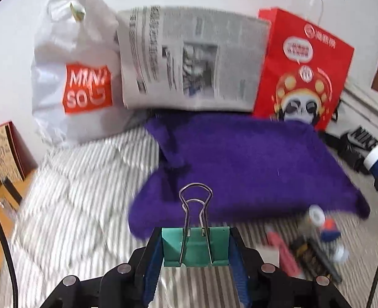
Q1. Find the depth of point [177, 113]. Tell me briefly.
A1. Depth: 34.8 cm.

Q2. Along the viewing direction, how far away is the purple towel at [248, 162]? Tell me briefly.
A2. Depth: 30.2 cm.

Q3. camera-to-point [248, 116] minus camera-to-point [113, 252]? Tell me briefly.
A3. Looks like 20.6 cm.

Q4. Is point [60, 233] more than 10 cm from where the picture was taken? Reply YES or NO.
A4. YES.

Q5. What distance separates point [293, 181] from the camera? Answer in a sentence.
A5. Its depth is about 27.0 cm.

Q6. Is the distance from the camera to point [217, 301] smaller than the distance from the camera to point [241, 216]? Reply YES or NO.
A6. YES.

